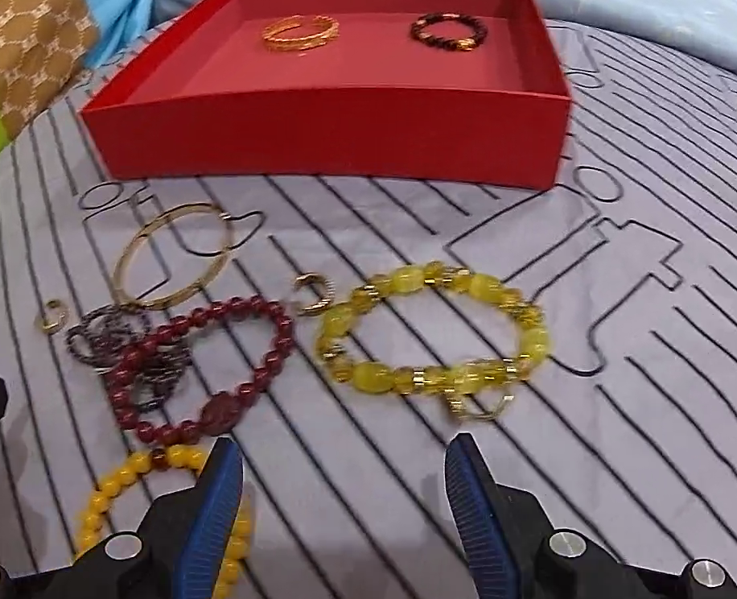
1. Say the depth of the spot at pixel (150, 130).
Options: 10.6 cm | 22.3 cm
22.3 cm
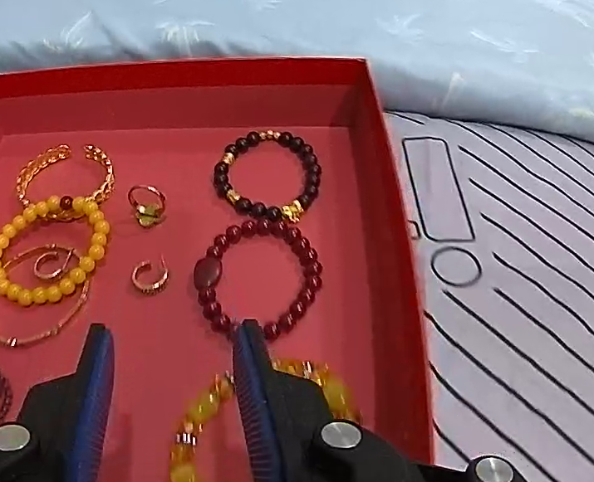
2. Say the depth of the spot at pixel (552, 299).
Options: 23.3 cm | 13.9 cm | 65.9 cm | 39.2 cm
23.3 cm
